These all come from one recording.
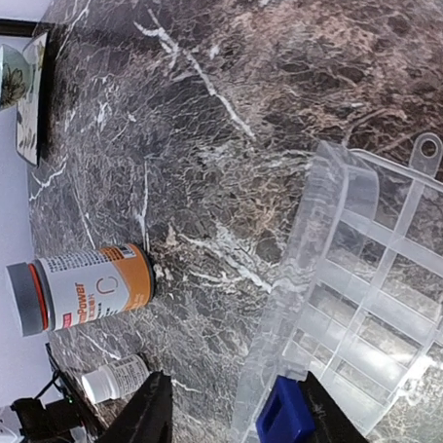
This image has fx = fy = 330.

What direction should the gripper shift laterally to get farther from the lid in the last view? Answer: right
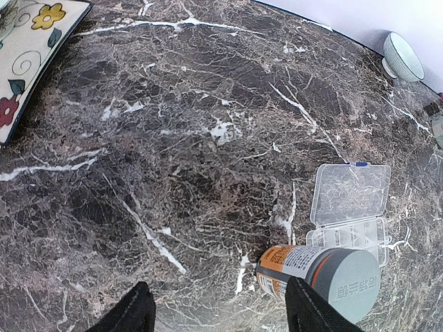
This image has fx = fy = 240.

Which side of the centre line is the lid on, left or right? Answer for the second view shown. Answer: right
